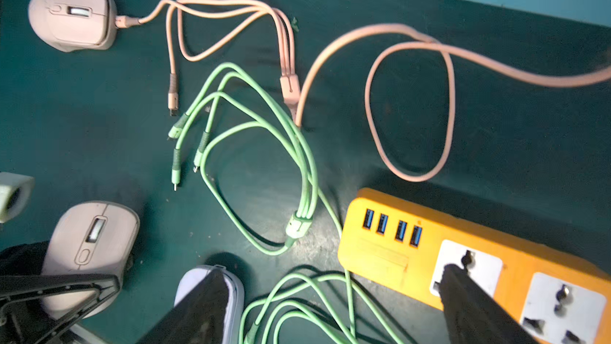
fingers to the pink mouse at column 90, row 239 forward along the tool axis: 0.093 meters.
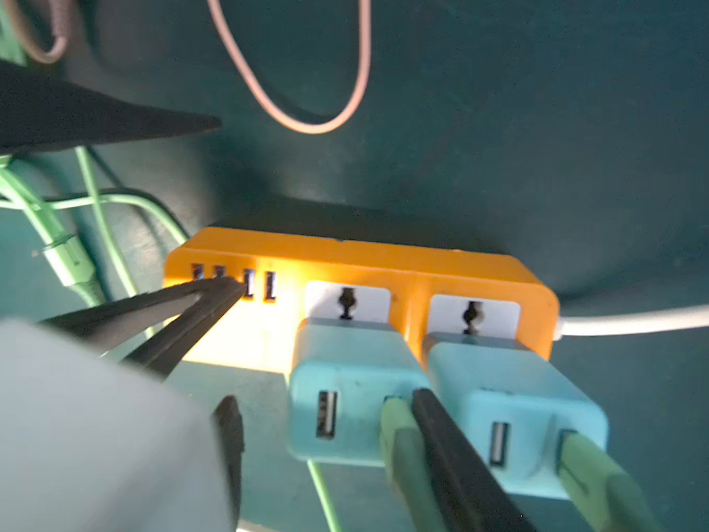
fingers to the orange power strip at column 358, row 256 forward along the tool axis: 0.054 meters.
